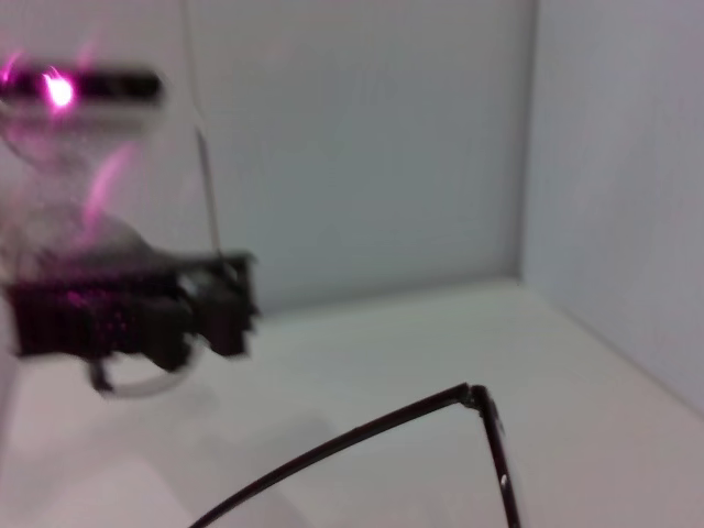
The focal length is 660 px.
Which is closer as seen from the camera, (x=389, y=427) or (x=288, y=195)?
(x=389, y=427)

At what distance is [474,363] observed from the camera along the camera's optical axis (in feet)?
2.305

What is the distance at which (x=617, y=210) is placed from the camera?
66.5 centimetres

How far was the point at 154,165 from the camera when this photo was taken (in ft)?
2.427

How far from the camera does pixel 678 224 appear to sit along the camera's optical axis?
0.591m

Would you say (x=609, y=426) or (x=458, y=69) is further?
(x=458, y=69)

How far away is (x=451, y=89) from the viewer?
80.1cm

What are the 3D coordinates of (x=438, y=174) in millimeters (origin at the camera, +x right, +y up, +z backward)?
(99, 115, -835)

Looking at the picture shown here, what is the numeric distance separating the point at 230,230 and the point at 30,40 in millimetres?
280

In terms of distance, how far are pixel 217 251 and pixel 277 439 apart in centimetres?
28.0

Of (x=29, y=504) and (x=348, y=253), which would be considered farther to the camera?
(x=348, y=253)

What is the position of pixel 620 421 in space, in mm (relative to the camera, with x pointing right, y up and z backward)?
(237, -142, -611)

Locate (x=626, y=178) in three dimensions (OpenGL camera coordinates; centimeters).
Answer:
(25.7, 8.4, -64.6)

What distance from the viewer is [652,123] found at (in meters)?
0.604

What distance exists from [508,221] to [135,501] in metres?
0.569

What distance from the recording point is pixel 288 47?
73.2 centimetres

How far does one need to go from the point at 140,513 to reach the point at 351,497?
0.162 metres

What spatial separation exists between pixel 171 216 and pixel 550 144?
0.439 m

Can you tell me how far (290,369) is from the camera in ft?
2.280

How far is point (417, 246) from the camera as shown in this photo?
0.862 meters

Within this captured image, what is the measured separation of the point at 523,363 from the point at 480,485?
19.8 centimetres
